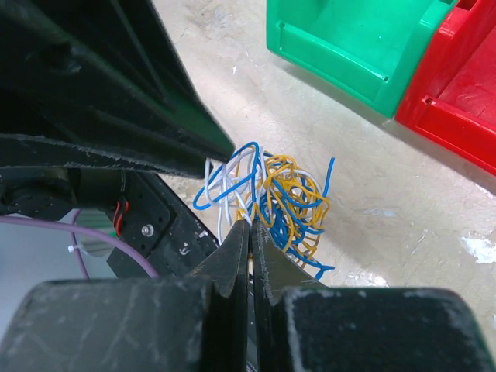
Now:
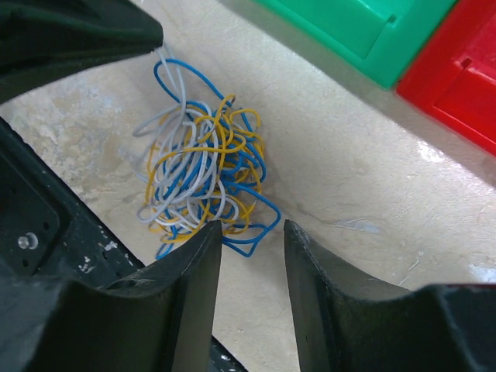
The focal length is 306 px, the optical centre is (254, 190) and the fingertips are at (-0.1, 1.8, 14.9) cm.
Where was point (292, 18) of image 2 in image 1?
[330, 80]
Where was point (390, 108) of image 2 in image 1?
[397, 132]
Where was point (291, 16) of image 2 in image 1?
[330, 79]
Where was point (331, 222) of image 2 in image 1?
[360, 211]
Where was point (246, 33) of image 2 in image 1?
[301, 89]
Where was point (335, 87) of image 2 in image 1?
[360, 120]
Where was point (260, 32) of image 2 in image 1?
[311, 88]
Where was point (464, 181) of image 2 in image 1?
[452, 178]
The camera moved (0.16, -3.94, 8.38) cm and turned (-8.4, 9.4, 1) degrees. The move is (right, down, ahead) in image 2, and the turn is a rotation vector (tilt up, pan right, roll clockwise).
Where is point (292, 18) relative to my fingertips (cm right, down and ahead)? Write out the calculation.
Same point in image 1: (330, 80)
Lens distortion: small
With the camera's turn undone = (330, 80) rotated by (8.4, -9.4, -1) degrees = (279, 29)
Parallax in x = 279 - 292 = -13 px
Pixels from centre = 279 - 254 = 25 px
Depth = (focal length * move right - pixels from centre * move ahead) / parallax = (306 * 0.16 - 25 * 8.38) / (-13) = (48.96 - 209.5) / (-13) = -160.54 / (-13) = 12.3 cm
Right of the camera = (x - centre x) * depth / focal length = (292 - 254) * 12.3 / 306 = 1.5 cm
Down from the camera = (y - centre y) * depth / focal length = (18 - 190) * 12.3 / 306 = -6.9 cm
From the fingertips = (right, down, depth) - fingertips = (1.5, -6.9, 12.3) - (-0.1, 1.8, 14.9) = (1.6, -8.7, -2.6) cm
Between the fingers? no
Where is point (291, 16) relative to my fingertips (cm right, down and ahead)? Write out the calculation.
Same point in image 1: (330, 79)
Lens distortion: small, but the point shifts too little to triangulate reliably
Estimated depth ≈ 13.3 cm
Right of the camera ≈ 1.7 cm
Down from the camera ≈ -7.7 cm
From the fingertips = (right, down, depth) - fingertips = (1.7, -7.7, 13.3) - (-0.1, 1.8, 14.9) = (1.8, -9.5, -1.6) cm
Between the fingers? no
